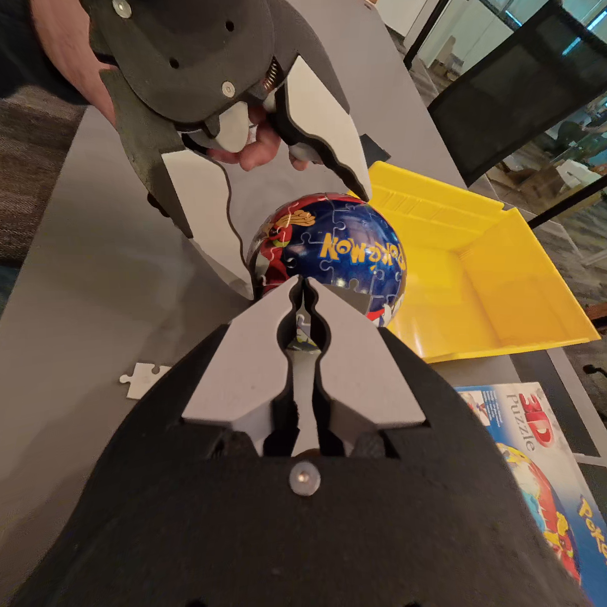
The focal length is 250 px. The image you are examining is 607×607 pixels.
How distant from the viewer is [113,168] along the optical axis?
254mm

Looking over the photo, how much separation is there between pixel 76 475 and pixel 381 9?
5.439 metres

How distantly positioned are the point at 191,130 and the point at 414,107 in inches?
34.43

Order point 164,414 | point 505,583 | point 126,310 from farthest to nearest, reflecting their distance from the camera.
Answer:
1. point 126,310
2. point 164,414
3. point 505,583

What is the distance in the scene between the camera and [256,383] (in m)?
0.073

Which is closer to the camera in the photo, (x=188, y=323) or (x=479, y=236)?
(x=188, y=323)

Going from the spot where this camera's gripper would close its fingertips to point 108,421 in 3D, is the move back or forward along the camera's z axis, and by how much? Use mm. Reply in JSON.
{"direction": "forward", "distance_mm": 20}

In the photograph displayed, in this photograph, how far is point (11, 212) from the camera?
2.676 feet

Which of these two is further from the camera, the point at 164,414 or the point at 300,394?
the point at 300,394

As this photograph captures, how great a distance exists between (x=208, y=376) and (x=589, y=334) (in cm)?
45.1

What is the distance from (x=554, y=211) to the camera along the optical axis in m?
1.327

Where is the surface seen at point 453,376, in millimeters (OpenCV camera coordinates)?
(192, 93, 326)

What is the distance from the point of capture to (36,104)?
3.306ft

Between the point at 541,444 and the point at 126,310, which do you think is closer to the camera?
the point at 126,310

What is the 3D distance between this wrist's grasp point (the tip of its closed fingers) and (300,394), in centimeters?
12.8

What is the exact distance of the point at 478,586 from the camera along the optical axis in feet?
0.124

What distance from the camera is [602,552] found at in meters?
0.224

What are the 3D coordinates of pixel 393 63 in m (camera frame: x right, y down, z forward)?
(0.300, -0.800, 0.850)

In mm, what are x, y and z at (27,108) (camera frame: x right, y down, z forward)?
(-1067, -753, 985)

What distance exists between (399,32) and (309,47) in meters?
5.519

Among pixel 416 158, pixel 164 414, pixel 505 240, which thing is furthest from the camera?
pixel 416 158

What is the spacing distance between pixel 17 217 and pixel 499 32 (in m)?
6.014

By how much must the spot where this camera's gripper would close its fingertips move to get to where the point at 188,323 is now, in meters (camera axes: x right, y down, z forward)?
(-0.100, 0.032, 0.069)

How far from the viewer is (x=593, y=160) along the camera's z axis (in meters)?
3.669

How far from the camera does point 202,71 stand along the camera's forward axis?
11.4 cm

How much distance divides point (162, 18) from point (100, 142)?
0.223 m

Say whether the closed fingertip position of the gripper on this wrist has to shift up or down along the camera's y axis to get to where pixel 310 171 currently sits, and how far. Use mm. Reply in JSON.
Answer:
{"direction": "up", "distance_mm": 196}
